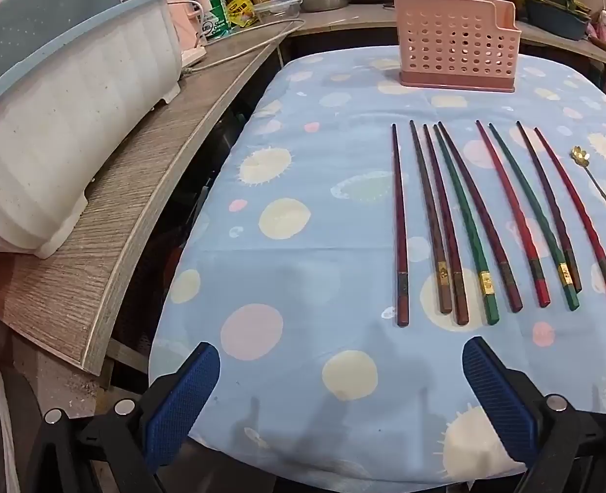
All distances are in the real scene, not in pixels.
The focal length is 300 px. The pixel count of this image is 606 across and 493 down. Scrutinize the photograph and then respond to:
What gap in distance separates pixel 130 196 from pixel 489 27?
18.98 inches

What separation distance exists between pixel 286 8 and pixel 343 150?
2.322 ft

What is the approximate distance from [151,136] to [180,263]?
17.6 cm

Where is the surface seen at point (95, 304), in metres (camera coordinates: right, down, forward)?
(-0.156, 0.041, 0.182)

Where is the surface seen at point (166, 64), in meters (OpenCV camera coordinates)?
(-0.199, -0.253, 0.333)

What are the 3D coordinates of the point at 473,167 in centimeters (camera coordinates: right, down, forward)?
(16.9, -8.1, 25.8)

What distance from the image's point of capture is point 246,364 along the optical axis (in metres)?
0.200

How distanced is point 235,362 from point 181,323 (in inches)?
2.60

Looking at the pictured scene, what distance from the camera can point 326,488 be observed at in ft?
0.489

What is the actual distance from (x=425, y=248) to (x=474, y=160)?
0.127m

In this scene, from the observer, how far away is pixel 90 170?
0.266 metres

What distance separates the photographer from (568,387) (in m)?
0.125

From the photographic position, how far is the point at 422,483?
13.1cm

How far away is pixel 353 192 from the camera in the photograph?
274 millimetres

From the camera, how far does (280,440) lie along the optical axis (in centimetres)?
16.4

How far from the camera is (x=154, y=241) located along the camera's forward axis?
1.846 feet

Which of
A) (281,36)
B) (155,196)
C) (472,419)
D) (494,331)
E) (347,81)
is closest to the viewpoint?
(472,419)

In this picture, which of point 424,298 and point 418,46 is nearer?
point 424,298

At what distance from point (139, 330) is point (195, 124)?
40.3 cm

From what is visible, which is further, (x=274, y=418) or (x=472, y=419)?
(x=274, y=418)

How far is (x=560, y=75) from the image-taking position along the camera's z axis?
0.357m

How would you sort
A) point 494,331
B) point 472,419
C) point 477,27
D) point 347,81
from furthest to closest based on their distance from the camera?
1. point 347,81
2. point 477,27
3. point 494,331
4. point 472,419

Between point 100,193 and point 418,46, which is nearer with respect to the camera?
point 100,193
